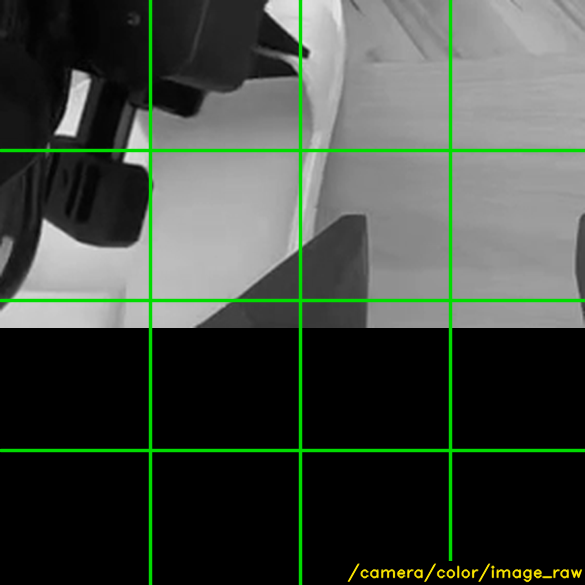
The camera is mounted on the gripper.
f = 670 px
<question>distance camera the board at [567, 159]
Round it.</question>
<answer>33 centimeters</answer>
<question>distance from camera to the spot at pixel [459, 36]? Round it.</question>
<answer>54 centimeters</answer>
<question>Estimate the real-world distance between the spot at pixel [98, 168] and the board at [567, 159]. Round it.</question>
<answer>22 centimeters</answer>
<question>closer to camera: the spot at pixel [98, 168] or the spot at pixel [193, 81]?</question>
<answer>The spot at pixel [193, 81]</answer>
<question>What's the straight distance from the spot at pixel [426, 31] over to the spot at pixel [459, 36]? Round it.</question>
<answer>3 centimeters</answer>
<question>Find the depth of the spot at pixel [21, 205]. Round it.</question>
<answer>23 centimeters</answer>
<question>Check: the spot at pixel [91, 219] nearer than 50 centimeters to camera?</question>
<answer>Yes</answer>
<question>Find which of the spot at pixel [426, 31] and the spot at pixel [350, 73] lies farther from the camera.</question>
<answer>The spot at pixel [426, 31]</answer>
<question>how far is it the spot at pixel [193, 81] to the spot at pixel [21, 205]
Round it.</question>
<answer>7 centimeters</answer>
